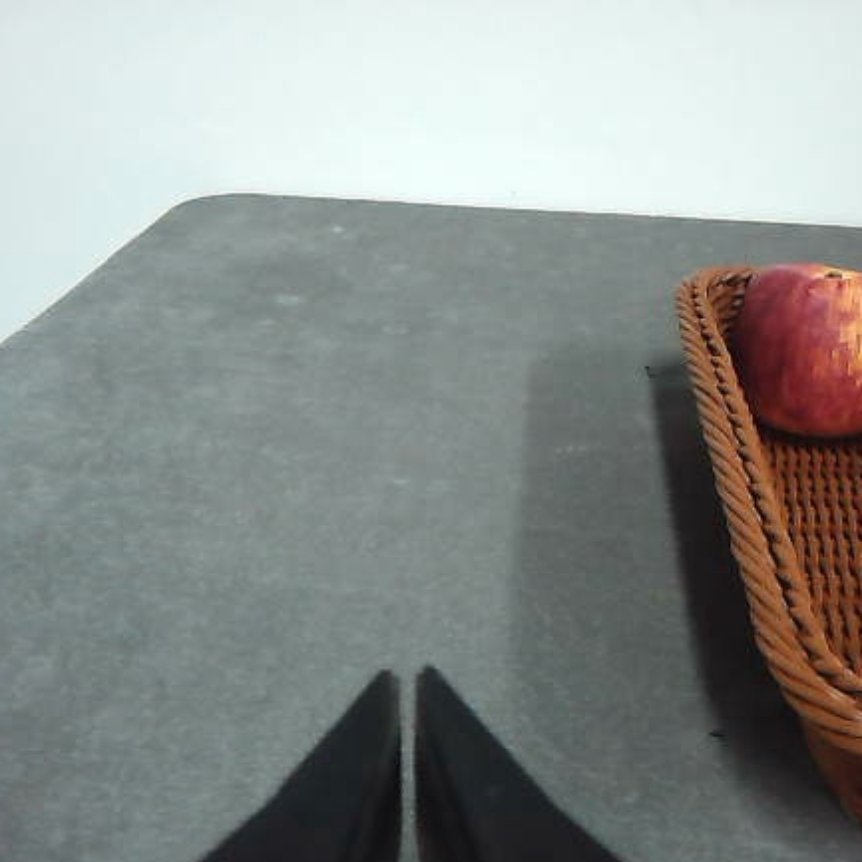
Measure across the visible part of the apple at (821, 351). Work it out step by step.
True span ≈ 6.7 cm
Edge pixels: (810, 434), (833, 268)
Span in pixels = sqrt((833 - 810)^2 + (434 - 268)^2) = 168 px
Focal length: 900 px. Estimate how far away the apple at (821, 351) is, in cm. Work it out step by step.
Distance from the camera = focal length * true span / span in pixels = 900 * 6.7 / 168 = 35.9 cm
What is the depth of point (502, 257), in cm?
61.9
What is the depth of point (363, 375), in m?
0.459
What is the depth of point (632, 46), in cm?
63.5
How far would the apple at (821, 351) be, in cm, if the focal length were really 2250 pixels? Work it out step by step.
Distance from the camera = focal length * true span / span in pixels = 2250 * 6.7 / 168 = 89.7 cm
